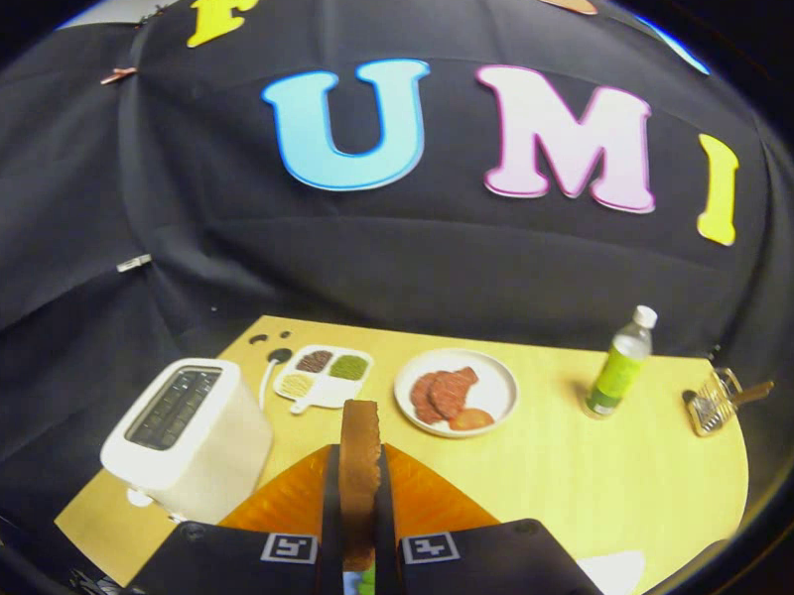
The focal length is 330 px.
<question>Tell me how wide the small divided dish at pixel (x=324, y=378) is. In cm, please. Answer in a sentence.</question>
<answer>The width of the small divided dish at pixel (x=324, y=378) is 17.5 cm.</answer>
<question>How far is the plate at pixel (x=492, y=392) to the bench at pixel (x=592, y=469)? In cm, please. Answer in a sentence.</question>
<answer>Measured in 3D, the distance from the plate at pixel (x=492, y=392) to the bench at pixel (x=592, y=469) is 23.4 cm.</answer>
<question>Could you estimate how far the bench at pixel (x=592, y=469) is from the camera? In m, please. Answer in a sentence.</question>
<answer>The distance between the lens and the bench at pixel (x=592, y=469) is 0.338 m.</answer>
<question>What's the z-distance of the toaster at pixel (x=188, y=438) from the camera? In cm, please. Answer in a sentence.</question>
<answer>The camera sees the toaster at pixel (x=188, y=438) at a depth of 27.5 cm.</answer>
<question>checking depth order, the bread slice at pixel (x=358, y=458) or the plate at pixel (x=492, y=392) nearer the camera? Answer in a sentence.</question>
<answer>Of the plate at pixel (x=492, y=392) and the bread slice at pixel (x=358, y=458), the one nearer the lens is the bread slice.</answer>
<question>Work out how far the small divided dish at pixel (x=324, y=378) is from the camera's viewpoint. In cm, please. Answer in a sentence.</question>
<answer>The small divided dish at pixel (x=324, y=378) has a depth from the camera of 56.7 cm.</answer>
